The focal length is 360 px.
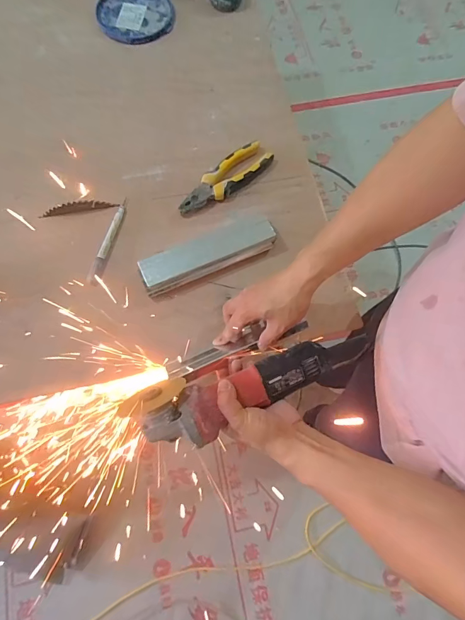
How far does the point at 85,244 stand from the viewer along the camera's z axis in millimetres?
584

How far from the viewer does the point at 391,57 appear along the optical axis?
1.735 metres

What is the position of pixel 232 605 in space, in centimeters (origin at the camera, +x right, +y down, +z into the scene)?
(0.1, 89.7, 109.5)

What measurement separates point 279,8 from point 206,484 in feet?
7.033

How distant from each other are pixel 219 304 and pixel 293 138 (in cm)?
35.8

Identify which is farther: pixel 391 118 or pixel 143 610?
pixel 391 118

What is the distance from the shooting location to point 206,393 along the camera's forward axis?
1.547ft

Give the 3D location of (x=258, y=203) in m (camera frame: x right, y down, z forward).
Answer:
(0.044, -0.184, 0.622)

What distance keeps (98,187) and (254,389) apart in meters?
0.428

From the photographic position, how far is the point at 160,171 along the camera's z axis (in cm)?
63.6

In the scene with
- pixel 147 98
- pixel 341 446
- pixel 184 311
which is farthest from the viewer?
pixel 147 98

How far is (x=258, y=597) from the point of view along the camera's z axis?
1.098m

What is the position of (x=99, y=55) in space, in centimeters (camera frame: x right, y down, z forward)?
(-25.7, -49.2, 69.7)

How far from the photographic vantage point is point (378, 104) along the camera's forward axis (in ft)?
5.370

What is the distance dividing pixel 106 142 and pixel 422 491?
698 mm

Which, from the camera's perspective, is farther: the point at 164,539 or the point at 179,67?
the point at 164,539

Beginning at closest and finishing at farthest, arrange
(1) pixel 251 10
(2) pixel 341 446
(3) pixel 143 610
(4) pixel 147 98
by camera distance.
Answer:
(2) pixel 341 446 < (4) pixel 147 98 < (1) pixel 251 10 < (3) pixel 143 610

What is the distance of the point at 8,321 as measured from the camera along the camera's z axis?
0.537 m

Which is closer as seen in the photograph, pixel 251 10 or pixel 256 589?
pixel 251 10

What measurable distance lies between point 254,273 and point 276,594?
3.492 ft

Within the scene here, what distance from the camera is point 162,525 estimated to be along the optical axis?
1147 millimetres

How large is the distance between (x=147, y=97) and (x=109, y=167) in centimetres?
16.7

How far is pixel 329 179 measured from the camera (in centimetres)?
151.8
